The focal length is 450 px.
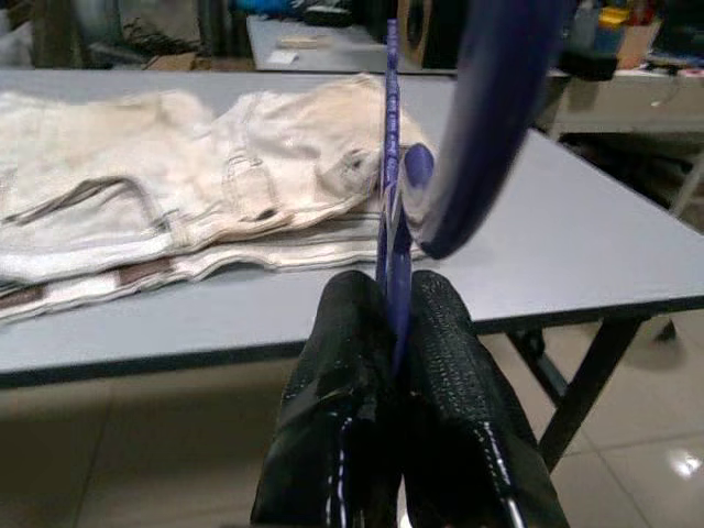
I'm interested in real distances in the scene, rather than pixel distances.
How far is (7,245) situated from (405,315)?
35.4 centimetres

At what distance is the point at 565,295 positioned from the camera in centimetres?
33.8

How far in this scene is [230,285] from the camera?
0.308 metres

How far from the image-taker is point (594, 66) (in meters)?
0.946

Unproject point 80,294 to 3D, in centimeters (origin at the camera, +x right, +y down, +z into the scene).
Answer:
(-17.7, 2.2, 28.8)

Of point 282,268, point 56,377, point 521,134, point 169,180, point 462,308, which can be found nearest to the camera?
point 521,134

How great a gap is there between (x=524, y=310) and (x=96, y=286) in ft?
0.971

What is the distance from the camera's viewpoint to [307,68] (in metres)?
0.906

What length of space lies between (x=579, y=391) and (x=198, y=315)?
1.494ft

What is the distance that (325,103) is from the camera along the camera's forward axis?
2.071ft

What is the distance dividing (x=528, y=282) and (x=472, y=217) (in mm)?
311

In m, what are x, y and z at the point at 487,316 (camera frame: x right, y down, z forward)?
(0.095, 0.039, 0.311)

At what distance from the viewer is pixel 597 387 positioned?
510 millimetres

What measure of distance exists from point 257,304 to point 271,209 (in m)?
0.106

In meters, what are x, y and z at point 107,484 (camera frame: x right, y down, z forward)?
(-0.498, 0.456, 0.900)

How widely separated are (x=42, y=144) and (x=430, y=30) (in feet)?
2.474

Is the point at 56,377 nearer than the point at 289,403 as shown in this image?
No

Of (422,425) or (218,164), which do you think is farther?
(218,164)

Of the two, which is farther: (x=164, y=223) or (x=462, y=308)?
(x=164, y=223)

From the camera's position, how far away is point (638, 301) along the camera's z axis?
339 mm

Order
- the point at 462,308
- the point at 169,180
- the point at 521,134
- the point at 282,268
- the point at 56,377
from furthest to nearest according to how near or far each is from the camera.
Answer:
the point at 169,180
the point at 282,268
the point at 56,377
the point at 462,308
the point at 521,134

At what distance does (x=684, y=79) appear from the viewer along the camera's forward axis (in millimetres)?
1045

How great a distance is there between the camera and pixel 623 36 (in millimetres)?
1007
